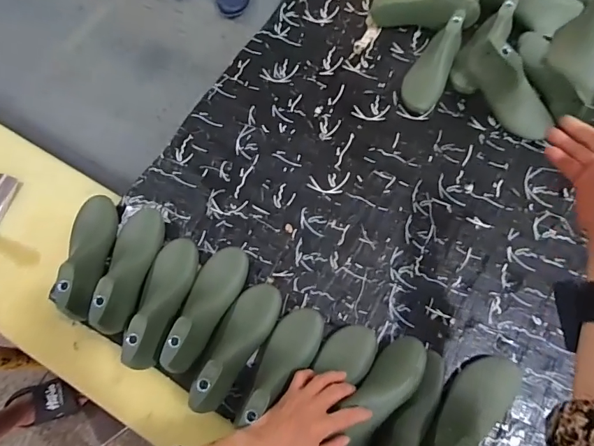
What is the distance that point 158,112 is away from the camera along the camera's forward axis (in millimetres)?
820

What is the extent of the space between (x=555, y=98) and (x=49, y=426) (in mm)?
1601

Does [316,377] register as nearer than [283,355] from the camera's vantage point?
Yes

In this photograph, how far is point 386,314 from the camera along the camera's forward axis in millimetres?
611

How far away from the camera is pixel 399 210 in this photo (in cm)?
66.6

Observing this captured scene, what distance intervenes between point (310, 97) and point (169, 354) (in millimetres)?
490

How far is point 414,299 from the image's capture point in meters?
0.617

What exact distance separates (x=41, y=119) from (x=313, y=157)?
1.794 ft

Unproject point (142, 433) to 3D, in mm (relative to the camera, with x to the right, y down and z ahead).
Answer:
(-214, 291, 571)

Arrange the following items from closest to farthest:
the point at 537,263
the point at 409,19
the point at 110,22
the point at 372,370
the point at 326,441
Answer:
1. the point at 326,441
2. the point at 372,370
3. the point at 537,263
4. the point at 409,19
5. the point at 110,22

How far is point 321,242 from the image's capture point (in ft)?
2.136

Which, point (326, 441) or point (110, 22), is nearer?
point (326, 441)

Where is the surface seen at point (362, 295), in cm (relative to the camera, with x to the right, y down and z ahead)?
(9.8, 10.9, 62.0)

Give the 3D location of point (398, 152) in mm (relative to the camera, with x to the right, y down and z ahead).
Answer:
(174, -120, 705)

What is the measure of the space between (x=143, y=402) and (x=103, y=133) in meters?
0.504

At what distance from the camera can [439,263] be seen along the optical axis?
24.97 inches

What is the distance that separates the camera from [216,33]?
88.5 cm

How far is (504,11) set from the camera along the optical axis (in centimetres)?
70.7

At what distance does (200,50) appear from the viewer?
87.2 cm

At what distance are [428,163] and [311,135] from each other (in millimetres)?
204

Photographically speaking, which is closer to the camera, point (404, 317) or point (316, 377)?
point (316, 377)

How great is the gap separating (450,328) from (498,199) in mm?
230

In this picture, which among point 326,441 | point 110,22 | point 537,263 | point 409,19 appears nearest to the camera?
point 326,441
